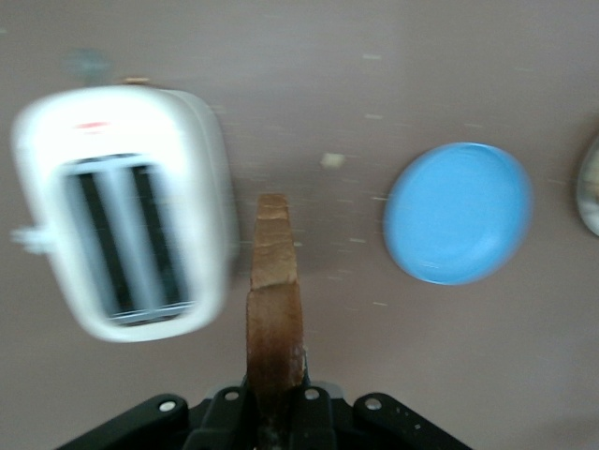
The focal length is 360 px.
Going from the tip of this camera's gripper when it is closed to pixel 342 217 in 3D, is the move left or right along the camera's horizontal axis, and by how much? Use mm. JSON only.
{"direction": "right", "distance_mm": 64}

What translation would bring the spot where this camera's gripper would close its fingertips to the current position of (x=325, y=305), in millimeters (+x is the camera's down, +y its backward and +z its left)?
(48, -364, -43)

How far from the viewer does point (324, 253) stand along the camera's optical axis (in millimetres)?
504

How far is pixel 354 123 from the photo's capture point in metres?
0.457

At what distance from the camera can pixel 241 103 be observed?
1.415ft

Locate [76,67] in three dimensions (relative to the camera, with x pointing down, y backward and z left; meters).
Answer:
(-0.177, -0.396, 0.249)

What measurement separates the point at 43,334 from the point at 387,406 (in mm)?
532

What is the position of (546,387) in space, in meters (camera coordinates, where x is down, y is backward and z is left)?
(0.282, -0.639, -0.433)

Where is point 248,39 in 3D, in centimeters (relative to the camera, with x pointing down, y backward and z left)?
(-21.6, -41.2, 6.2)

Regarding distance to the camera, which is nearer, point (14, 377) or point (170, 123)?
point (170, 123)

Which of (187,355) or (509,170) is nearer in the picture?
(509,170)

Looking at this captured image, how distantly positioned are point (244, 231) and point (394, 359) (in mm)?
317

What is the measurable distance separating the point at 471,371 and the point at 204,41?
630 millimetres

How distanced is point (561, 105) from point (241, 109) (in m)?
0.429

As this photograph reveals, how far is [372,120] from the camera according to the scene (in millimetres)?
459

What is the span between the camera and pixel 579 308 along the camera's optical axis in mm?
598

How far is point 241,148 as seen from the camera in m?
0.447

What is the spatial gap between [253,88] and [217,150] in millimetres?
85

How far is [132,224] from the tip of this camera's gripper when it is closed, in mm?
201

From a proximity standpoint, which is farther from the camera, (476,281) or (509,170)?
(476,281)

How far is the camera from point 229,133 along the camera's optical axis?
17.31 inches

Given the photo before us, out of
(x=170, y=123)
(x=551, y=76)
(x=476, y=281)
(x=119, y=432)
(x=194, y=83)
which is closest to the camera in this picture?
(x=119, y=432)

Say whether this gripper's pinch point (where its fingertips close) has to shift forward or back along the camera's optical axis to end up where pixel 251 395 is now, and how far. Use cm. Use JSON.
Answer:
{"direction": "back", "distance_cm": 4.2}

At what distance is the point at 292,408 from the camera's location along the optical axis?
113 mm

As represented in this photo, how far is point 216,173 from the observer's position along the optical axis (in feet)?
1.239

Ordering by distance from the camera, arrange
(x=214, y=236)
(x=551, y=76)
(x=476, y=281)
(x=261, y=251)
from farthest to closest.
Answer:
(x=476, y=281), (x=551, y=76), (x=214, y=236), (x=261, y=251)

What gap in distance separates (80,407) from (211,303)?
359mm
